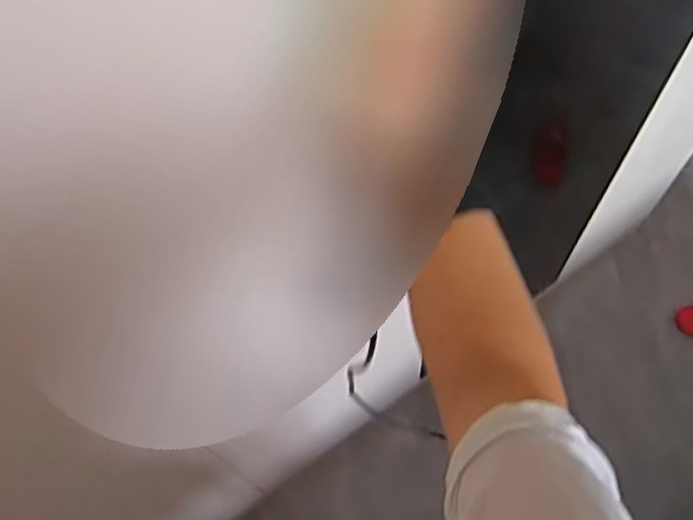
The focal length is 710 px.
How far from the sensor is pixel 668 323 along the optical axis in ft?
5.035

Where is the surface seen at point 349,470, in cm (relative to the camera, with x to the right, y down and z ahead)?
(0.6, 43.1, 145.9)

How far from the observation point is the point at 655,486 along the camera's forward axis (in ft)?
4.634

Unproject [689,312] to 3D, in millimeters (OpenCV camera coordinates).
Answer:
(750, 115, 1514)

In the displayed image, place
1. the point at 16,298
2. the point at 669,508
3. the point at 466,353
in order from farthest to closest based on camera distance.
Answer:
the point at 669,508 → the point at 16,298 → the point at 466,353

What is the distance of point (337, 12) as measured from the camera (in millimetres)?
578

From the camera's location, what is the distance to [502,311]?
402 mm

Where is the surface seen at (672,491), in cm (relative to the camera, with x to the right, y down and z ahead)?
(65.4, 46.5, 139.9)

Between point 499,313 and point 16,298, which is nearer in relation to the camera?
point 499,313

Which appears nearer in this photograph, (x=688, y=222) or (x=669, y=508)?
(x=669, y=508)

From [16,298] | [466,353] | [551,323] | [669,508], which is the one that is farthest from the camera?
[551,323]

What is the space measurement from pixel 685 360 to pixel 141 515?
113.7 cm

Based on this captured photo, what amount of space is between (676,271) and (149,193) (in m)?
1.331

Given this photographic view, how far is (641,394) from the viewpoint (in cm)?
149.0

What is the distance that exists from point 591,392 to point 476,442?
1246mm

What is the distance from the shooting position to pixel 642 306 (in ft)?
5.103

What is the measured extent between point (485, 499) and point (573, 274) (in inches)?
52.47

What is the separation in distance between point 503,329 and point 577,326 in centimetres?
124.2

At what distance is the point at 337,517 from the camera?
143.8 cm

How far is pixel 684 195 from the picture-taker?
1589mm

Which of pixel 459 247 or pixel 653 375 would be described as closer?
pixel 459 247

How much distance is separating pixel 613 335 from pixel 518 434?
1296 mm

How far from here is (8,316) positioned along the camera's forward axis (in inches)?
22.65
